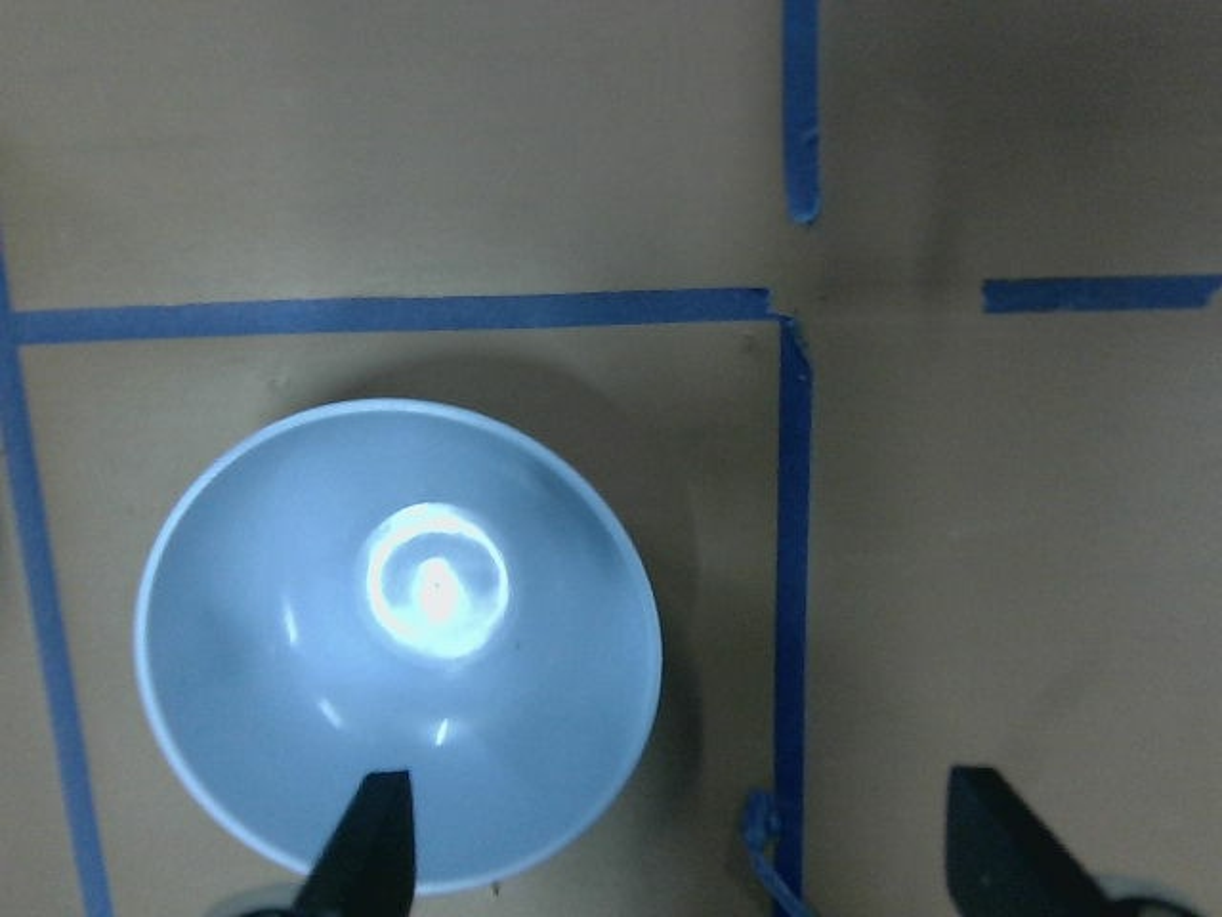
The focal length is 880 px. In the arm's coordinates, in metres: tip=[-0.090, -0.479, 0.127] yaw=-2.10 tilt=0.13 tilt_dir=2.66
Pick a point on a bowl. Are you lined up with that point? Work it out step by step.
Bowl: at (388, 587)
Where the gripper would land: (652, 552)
Offset right in the picture ≈ -0.082 m
Offset up in the picture ≈ -0.010 m
Picture right, in the arm's axes = (cos(yaw), sin(yaw)) = (cos(-2.10), sin(-2.10)) = (-0.505, -0.863)
Picture up, in the arm's axes = (-sin(yaw), cos(yaw)) = (0.863, -0.505)
Move = offset right * picture right + offset up * picture up = -0.082 * (-0.505, -0.863) + (-0.010) * (0.863, -0.505) = (0.033, 0.076) m
Goal = tip + move = (-0.090, -0.479) + (0.033, 0.076) = (-0.057, -0.403) m
Distance to move = sqrt(0.033^2 + 0.076^2) = 0.083 m
Lined up (within 0.02 m)? 0.083 >= 0.02, so no
